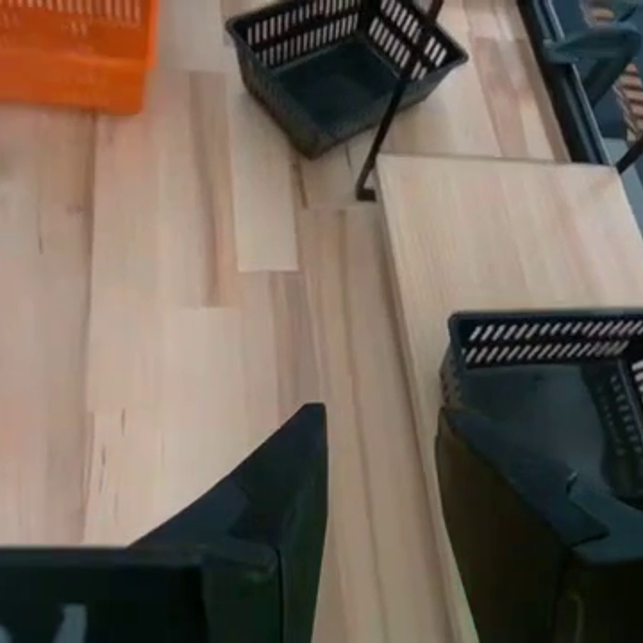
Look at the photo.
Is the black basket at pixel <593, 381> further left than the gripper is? No
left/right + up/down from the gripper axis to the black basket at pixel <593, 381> 154 mm to the right, 107 mm down
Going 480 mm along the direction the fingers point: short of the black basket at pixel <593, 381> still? No
